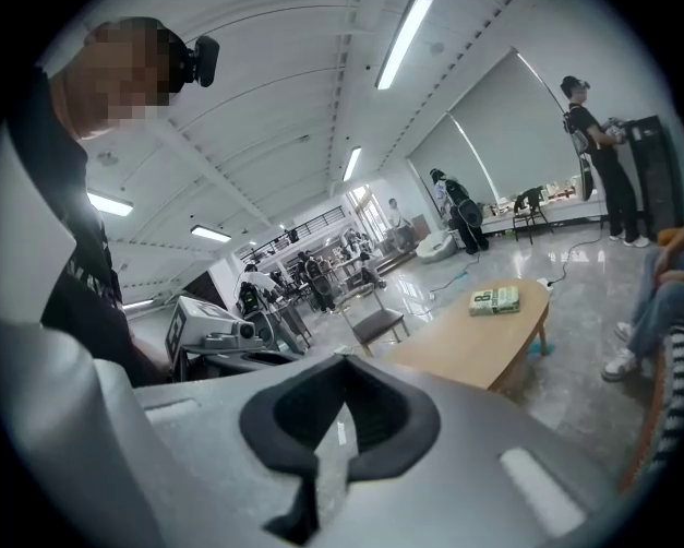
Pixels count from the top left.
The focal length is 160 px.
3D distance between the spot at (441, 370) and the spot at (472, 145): 3.68 meters
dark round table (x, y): no dark round table visible
